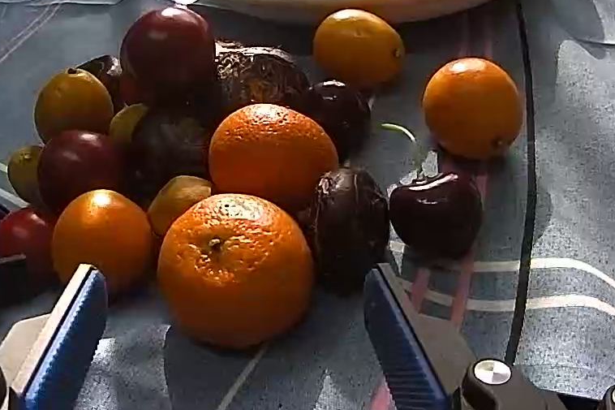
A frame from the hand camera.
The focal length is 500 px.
With x increasing toward the image's left edge, which of the tangerine seen at x=470, y=97 or the orange seen at x=235, y=269 has the larger x? -> the orange
After rotating the photo 90 degrees clockwise, is the orange seen at x=235, y=269 lower or higher than the tangerine seen at x=470, y=97? -> higher
